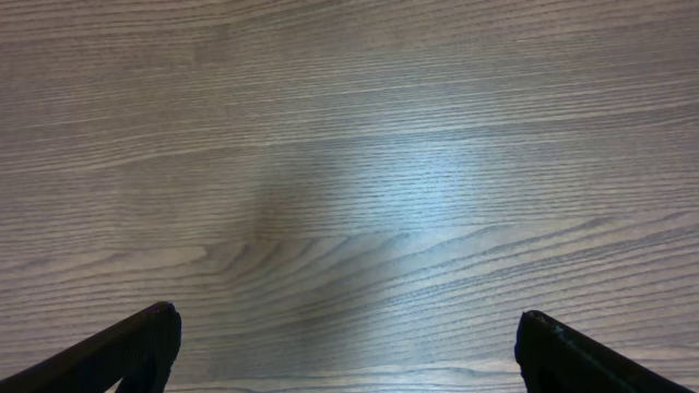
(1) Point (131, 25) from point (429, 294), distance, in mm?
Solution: Approximately 379 millimetres.
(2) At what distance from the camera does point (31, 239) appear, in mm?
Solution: It's about 327 millimetres away.
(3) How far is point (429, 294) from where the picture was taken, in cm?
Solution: The depth is 32.3 centimetres.
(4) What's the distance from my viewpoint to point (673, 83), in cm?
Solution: Approximately 33.0 centimetres.
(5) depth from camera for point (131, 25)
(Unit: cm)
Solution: Maybe 33.6 centimetres.
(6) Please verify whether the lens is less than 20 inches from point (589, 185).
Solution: yes
